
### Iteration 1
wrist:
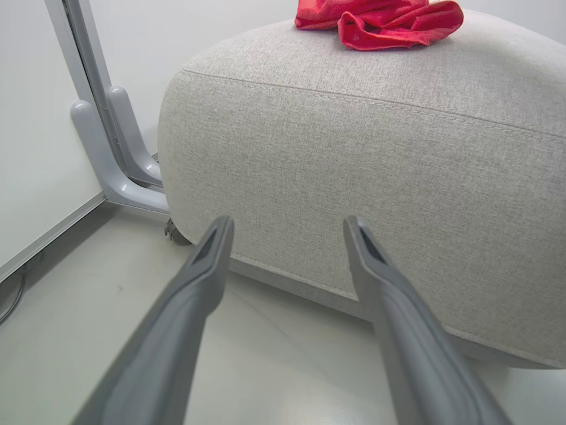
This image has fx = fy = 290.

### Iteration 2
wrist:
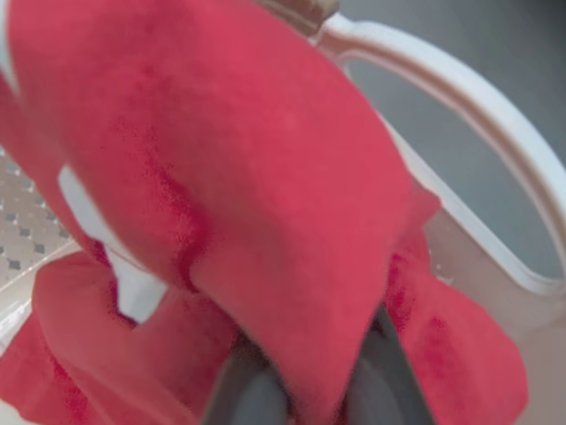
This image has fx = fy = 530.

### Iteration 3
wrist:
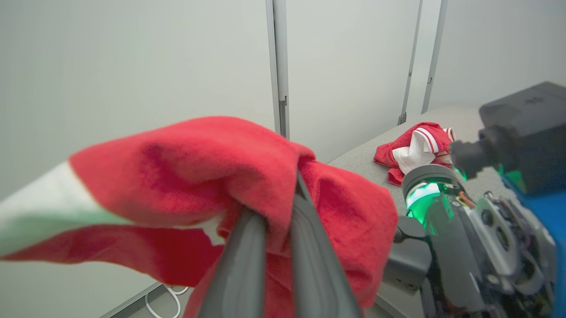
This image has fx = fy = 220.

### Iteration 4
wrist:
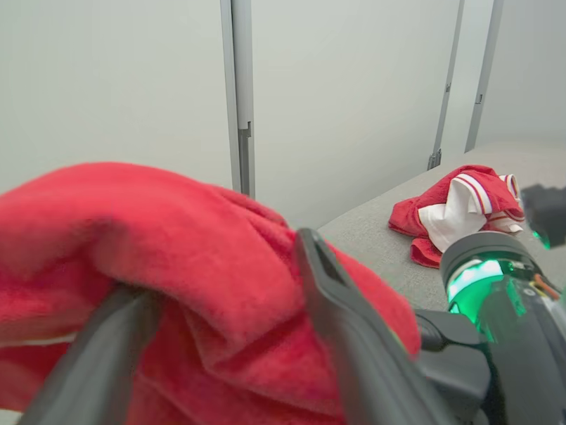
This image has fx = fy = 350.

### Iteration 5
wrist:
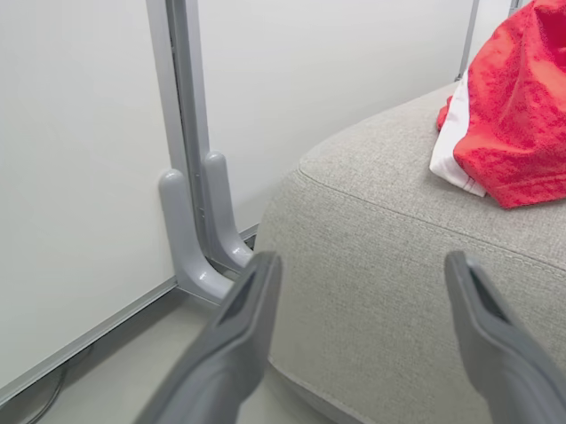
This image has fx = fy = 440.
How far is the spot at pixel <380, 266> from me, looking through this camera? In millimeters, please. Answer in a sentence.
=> Measured from the camera, the spot at pixel <380, 266> is 329mm away.
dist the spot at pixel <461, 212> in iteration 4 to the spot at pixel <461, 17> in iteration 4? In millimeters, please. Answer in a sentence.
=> Between the spot at pixel <461, 212> in iteration 4 and the spot at pixel <461, 17> in iteration 4, the distance is 1160mm.
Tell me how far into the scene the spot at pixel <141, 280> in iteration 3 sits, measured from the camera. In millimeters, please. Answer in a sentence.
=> The image puts the spot at pixel <141, 280> in iteration 3 at a depth of 578mm.
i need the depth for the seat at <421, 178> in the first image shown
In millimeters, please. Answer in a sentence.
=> The distance between the lens and the seat at <421, 178> in the first image shown is 222mm.
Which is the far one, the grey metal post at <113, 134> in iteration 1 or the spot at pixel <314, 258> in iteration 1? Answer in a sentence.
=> Given the grey metal post at <113, 134> in iteration 1 and the spot at pixel <314, 258> in iteration 1, the farther one from the lens is the grey metal post at <113, 134> in iteration 1.
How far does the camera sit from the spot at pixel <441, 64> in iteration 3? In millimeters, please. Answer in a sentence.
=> The depth of the spot at pixel <441, 64> in iteration 3 is 1172mm.
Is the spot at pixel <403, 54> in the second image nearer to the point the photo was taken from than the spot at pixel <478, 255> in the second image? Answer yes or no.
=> Yes.
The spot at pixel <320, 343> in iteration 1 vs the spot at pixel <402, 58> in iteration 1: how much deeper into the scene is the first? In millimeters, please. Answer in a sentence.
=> Taking the spot at pixel <402, 58> in iteration 1 as the reference, the spot at pixel <320, 343> in iteration 1 is farther away by 166mm.
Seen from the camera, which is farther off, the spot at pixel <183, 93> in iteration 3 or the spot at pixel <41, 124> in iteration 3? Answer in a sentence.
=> As for the spot at pixel <183, 93> in iteration 3 and the spot at pixel <41, 124> in iteration 3, the farther away is the spot at pixel <183, 93> in iteration 3.
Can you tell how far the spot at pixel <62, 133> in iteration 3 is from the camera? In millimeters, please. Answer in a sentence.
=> Looking through the camera, the spot at pixel <62, 133> in iteration 3 is about 397mm away.
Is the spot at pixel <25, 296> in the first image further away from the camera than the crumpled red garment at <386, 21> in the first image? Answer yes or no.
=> Yes.
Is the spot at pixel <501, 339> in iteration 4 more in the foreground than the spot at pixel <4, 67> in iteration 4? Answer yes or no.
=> Yes.
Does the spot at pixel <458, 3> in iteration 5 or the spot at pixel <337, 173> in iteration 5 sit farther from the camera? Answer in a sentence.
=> Of the spot at pixel <458, 3> in iteration 5 and the spot at pixel <337, 173> in iteration 5, the camera is farther from the spot at pixel <458, 3> in iteration 5.
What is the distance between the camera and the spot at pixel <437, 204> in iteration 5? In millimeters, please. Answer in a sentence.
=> The depth of the spot at pixel <437, 204> in iteration 5 is 318mm.
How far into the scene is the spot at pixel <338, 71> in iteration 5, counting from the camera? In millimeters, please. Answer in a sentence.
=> From the lens, the spot at pixel <338, 71> in iteration 5 is about 858mm away.
